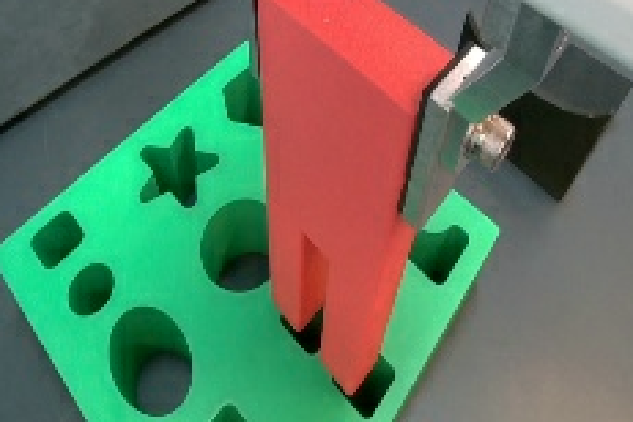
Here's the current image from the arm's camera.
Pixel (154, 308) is 4.7 centimetres above the table.
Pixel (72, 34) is 2.7 centimetres above the table.
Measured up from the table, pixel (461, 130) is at 20.1 centimetres.
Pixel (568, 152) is 3.7 centimetres above the table.
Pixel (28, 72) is 2.1 centimetres above the table.
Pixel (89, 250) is 4.8 centimetres above the table.
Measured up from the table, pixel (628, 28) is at 23.9 centimetres.
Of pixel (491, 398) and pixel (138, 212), pixel (138, 212) is higher.
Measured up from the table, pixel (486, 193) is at 0.0 centimetres.
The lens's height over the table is 27.5 centimetres.
